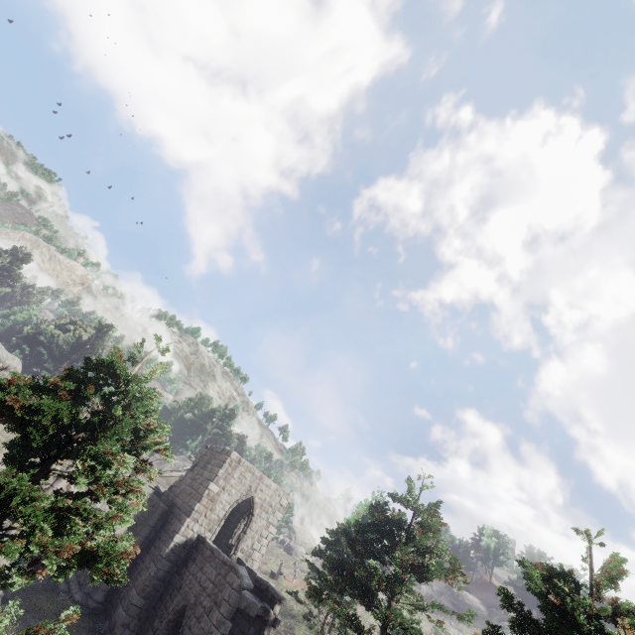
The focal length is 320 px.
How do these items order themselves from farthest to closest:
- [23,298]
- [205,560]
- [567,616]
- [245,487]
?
[23,298]
[245,487]
[205,560]
[567,616]

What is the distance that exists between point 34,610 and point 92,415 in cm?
1455

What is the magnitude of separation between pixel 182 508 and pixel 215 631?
7826 mm

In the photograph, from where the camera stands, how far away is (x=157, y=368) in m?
10.1

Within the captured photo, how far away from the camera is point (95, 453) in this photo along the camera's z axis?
7480 millimetres

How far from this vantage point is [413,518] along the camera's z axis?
15125 mm

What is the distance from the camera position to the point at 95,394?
28.3ft

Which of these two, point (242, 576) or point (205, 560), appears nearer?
point (242, 576)

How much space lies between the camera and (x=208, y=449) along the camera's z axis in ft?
75.5

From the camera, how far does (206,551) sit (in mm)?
16828

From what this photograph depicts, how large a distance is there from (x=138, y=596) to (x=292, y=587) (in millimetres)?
25566

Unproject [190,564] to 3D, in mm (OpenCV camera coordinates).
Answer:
(-6808, 13165, 16953)

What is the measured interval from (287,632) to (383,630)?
1818 cm

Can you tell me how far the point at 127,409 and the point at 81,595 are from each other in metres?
16.5

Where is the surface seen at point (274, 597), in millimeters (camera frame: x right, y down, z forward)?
(-2171, 14097, 15969)

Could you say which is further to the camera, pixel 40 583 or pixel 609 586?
pixel 40 583

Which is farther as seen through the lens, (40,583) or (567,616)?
(40,583)

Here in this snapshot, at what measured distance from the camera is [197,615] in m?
14.1

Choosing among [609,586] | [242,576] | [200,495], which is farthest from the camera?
[200,495]

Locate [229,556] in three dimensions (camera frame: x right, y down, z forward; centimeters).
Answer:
(-534, 1450, 1930)

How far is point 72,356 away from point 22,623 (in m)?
32.5

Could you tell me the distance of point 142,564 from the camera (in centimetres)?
1780

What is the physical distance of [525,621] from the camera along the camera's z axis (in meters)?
6.69
